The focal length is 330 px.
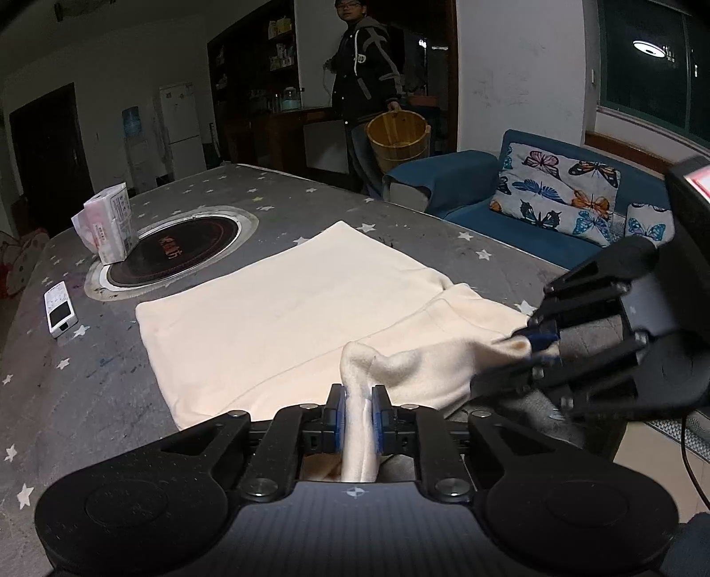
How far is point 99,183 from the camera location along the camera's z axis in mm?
3144

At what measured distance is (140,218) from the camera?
0.621m

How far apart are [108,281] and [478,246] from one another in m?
0.537

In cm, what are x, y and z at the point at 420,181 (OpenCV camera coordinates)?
(25.1, -51.7, 121.4)

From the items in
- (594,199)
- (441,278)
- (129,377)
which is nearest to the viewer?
(129,377)

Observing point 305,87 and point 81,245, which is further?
point 305,87

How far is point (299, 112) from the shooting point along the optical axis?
199.6cm

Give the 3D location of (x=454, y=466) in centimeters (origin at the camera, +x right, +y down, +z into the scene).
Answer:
(2.2, 3.5, 6.6)

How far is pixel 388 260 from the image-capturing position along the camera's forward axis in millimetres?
357

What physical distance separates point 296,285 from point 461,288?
0.530 ft

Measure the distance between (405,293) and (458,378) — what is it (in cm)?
13.8

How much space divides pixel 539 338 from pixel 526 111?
1.822 metres

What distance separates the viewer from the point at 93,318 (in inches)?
12.44

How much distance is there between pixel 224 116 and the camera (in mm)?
3696

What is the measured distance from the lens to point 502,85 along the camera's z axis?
1.384 metres

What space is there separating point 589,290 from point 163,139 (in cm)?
476.3

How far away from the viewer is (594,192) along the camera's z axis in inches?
44.28

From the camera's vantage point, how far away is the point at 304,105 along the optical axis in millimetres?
2456

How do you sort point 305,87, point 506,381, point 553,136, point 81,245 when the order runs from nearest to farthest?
point 506,381
point 81,245
point 553,136
point 305,87

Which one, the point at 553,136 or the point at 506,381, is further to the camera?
the point at 553,136

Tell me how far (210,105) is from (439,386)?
5086mm

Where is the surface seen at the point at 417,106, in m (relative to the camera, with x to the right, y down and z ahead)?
(0.619, -2.120, 2.884)

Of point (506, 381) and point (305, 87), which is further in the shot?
point (305, 87)
